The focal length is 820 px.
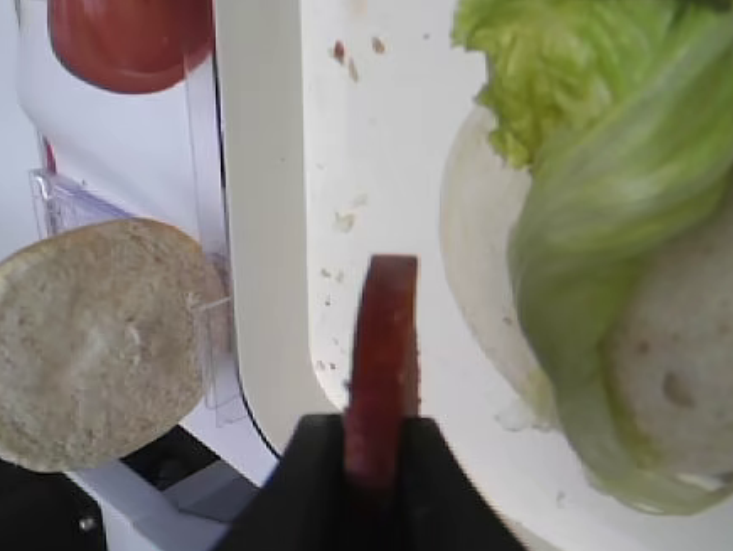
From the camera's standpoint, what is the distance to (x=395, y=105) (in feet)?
0.715

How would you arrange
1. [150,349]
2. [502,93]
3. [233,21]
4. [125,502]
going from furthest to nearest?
[125,502] → [150,349] → [233,21] → [502,93]

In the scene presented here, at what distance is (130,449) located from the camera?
0.982ft

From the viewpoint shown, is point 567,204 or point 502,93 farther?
point 502,93

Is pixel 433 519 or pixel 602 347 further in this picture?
pixel 602 347

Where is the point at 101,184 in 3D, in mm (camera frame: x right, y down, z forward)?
(-114, -39, 356)

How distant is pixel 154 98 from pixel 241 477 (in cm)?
20.7

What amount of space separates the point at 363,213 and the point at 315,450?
14.2 centimetres

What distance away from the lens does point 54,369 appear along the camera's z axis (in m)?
0.270

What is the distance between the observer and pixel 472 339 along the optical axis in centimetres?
22.4

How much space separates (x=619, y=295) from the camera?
6.40 inches

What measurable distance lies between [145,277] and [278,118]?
0.076 metres

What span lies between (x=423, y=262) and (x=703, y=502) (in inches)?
3.61

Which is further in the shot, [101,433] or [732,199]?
[101,433]

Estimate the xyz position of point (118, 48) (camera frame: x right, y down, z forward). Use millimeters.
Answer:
(-66, -60, 218)

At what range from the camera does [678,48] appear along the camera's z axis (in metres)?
0.127

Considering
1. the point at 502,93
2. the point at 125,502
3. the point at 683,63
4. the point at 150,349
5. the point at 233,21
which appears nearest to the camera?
the point at 683,63

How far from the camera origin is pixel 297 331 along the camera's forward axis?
0.904 ft

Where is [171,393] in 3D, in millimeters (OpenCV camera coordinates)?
(-71, 43, 300)

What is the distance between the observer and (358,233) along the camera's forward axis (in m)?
0.245

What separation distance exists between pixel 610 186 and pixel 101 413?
20.9 centimetres

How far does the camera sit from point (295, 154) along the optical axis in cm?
25.0

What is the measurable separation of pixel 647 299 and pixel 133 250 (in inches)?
6.79
